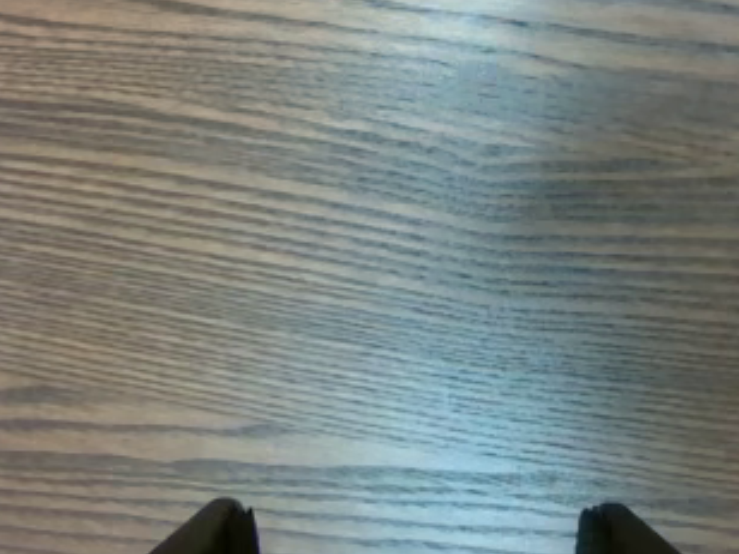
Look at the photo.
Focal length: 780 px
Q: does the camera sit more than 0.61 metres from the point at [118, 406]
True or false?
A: false
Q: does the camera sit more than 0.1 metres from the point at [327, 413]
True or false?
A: true
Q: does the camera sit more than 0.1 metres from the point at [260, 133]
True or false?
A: true
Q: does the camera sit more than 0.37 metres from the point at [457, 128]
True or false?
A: false
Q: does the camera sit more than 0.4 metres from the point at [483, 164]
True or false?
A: false
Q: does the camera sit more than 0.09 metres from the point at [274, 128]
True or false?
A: true
